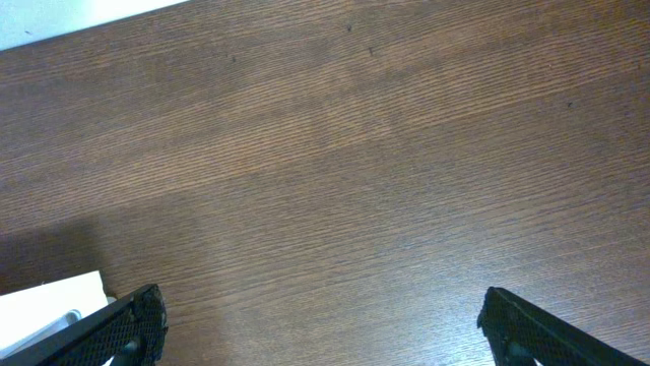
Input: Which is at less depth: the spot at <68, 74> or the spot at <533, 326>?
Output: spot at <533, 326>
Input: If I'm looking through this camera, how far away is the spot at <133, 299> in inches? Leave out the unit.
Output: 3
Input: How far away does the spot at <464, 119> sit from the point where this was shot in inches? Leave out the unit.
Output: 10
Input: Estimate, in the real 3D scene, the distance from the spot at <464, 119> to the spot at <17, 198>. Measure in inches. Leave out the unit.
Output: 15
